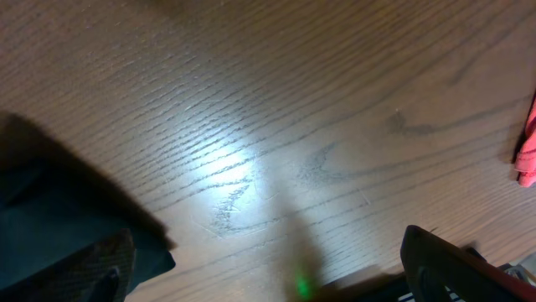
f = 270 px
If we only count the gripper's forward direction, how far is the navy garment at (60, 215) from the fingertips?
~8.6 cm

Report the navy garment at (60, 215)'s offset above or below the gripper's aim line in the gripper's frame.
5.3 cm down

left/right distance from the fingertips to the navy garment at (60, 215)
15.0 cm to the left

